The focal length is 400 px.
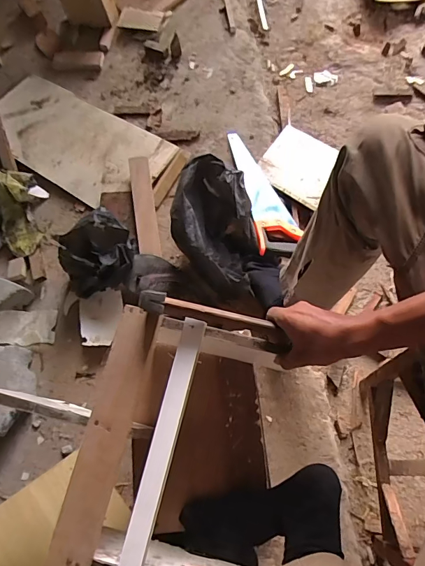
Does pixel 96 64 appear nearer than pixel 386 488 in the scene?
No

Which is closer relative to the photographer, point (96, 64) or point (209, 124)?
point (209, 124)

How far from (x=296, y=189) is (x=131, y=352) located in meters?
0.71

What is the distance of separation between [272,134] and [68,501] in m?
1.02

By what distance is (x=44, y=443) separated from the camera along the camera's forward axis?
2.925 feet

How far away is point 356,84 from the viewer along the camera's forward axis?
121.6 centimetres

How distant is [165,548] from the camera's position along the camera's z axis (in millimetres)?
559

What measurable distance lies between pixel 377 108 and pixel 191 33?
60.2 cm

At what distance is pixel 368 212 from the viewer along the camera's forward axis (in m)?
0.53

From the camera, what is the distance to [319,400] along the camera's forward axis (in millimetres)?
842

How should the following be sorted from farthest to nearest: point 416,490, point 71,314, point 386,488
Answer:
point 71,314 → point 416,490 → point 386,488

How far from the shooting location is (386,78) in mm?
1210

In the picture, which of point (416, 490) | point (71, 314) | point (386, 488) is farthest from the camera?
point (71, 314)

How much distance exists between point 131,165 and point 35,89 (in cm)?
46.0

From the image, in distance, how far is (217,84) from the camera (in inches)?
48.99

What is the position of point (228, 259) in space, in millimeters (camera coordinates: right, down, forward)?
(38, -46, 905)

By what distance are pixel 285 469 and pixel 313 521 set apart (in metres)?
0.31

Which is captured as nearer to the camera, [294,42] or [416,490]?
[416,490]

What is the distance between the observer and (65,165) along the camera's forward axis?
3.872ft

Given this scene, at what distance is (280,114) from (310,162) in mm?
208

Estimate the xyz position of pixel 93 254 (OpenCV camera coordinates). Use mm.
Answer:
(-292, -61, 1031)

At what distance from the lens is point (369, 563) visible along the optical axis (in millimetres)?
711

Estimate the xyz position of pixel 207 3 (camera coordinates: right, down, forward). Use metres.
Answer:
(-0.005, -0.846, 1.381)
